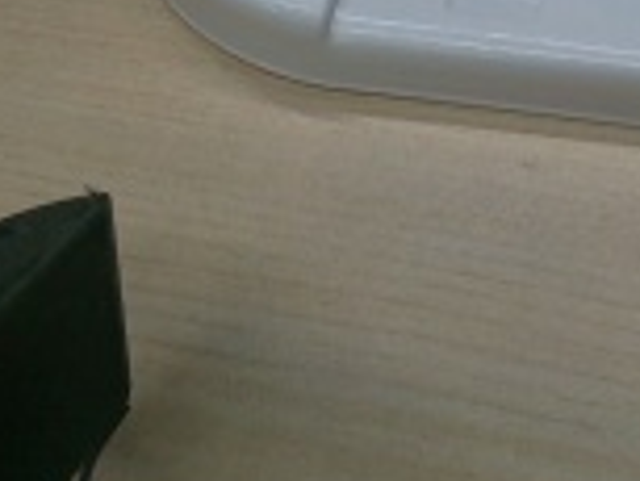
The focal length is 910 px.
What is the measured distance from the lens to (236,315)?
0.363ft

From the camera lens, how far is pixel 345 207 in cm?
11.4

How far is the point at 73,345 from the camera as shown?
78 mm

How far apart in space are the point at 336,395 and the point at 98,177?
0.043m

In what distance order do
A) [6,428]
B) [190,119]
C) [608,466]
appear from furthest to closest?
1. [190,119]
2. [608,466]
3. [6,428]

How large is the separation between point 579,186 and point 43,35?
0.257 ft

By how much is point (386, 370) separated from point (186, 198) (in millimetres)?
34

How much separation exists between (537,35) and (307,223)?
0.037m

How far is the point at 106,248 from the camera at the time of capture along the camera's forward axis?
83 mm

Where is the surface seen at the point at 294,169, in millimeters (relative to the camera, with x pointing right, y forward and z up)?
(-3, 117, 9)

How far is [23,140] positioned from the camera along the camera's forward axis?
4.99 inches

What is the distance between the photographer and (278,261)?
112mm

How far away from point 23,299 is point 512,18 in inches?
2.65

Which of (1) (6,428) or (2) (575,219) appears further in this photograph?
(2) (575,219)

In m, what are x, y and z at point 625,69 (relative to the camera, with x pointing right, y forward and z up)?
(0.037, 0.105, 0.021)

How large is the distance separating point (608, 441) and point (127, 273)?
0.196 feet

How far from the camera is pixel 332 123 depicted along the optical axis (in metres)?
0.119

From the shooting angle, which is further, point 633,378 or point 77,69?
point 77,69

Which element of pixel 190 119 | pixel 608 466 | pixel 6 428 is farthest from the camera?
pixel 190 119

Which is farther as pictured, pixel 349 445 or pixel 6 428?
pixel 349 445

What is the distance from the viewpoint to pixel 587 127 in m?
0.112

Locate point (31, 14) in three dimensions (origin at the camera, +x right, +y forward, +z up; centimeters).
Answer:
(-4.1, 13.6, 3.3)

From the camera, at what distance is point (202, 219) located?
0.383ft
